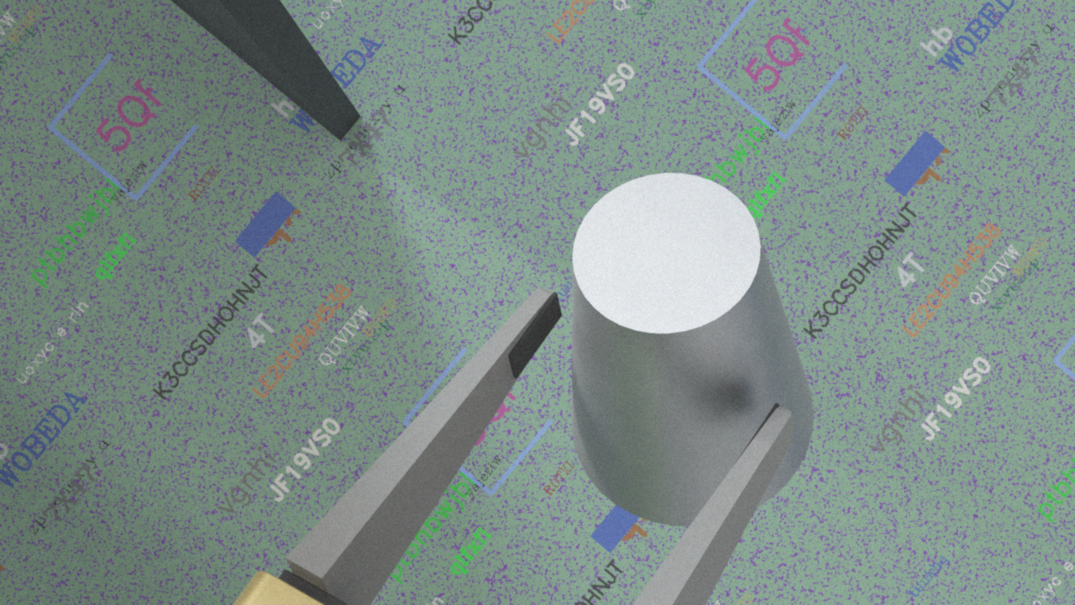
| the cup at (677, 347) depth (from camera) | 0.7 metres |
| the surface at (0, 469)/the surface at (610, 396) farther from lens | The surface at (0, 469) |
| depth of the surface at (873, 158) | 1.7 metres |
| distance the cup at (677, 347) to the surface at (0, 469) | 1.0 metres |
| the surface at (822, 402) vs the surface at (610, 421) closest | The surface at (610, 421) |
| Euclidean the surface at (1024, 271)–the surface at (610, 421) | 0.9 metres |
